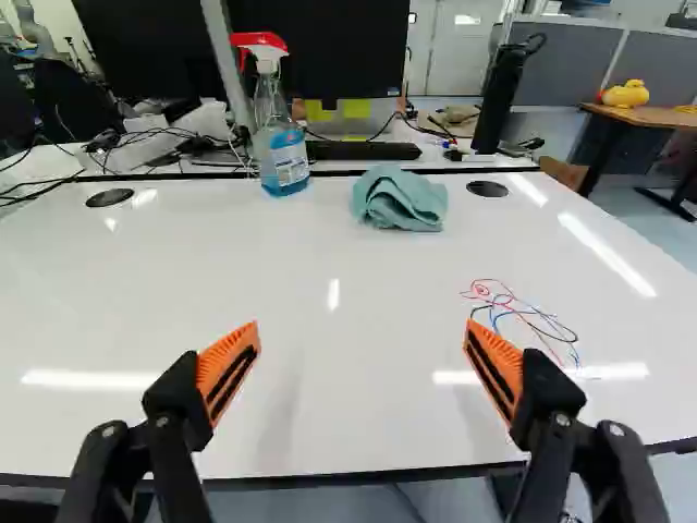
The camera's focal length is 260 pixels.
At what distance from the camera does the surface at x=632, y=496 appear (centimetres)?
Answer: 7.7 centimeters
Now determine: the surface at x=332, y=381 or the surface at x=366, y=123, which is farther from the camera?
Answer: the surface at x=366, y=123
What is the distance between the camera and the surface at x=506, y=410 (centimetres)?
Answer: 12.9 centimeters
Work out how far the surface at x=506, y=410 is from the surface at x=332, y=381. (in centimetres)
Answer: 15.5 centimeters
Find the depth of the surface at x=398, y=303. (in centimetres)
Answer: 32.0 centimeters
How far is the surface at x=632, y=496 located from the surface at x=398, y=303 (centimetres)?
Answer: 24.8 centimeters
